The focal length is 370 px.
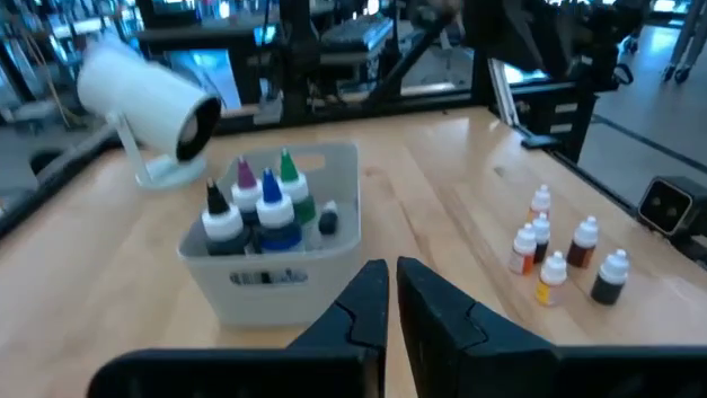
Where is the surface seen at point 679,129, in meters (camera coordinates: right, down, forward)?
(2.343, -0.502, 2.597)

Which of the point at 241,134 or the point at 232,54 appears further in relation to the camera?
the point at 232,54

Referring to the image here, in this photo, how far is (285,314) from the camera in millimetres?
295

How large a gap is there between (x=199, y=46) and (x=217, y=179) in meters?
0.778

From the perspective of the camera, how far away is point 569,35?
322 millimetres

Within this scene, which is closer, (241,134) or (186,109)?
(186,109)

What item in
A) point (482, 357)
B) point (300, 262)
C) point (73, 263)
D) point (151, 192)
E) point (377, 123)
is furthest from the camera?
point (377, 123)

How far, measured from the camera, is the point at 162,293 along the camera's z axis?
0.353 metres

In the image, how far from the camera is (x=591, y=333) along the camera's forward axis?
278 millimetres

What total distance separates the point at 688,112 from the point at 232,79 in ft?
11.396

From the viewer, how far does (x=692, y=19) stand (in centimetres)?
328.3

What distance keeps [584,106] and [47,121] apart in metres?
4.498

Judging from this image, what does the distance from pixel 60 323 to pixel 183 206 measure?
0.197m

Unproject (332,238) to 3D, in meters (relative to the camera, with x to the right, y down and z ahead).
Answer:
(-0.023, 0.043, 0.401)

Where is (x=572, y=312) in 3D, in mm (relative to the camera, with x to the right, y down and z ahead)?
(179, 93, 295)

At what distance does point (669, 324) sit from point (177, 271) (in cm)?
44.3

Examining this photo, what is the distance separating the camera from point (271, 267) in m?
0.265

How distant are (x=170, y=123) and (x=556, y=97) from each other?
0.724 metres

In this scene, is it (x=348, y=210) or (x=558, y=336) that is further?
(x=348, y=210)

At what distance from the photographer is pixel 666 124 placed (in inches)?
105.95

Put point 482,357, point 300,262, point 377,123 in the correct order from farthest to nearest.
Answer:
point 377,123 → point 300,262 → point 482,357

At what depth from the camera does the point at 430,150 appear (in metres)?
0.584

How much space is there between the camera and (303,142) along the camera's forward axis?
654mm
